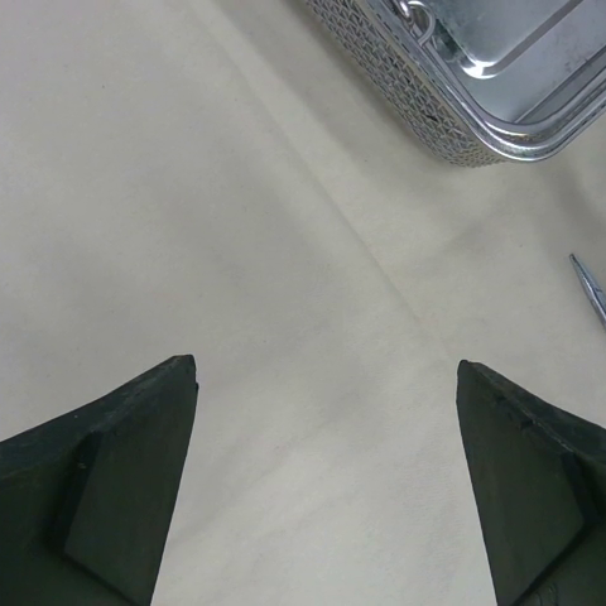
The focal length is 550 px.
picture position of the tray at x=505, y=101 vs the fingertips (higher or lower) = Higher
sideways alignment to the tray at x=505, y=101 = Right: 8.8 centimeters
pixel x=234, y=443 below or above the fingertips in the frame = Below
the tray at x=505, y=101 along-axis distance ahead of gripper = 16.9 centimeters
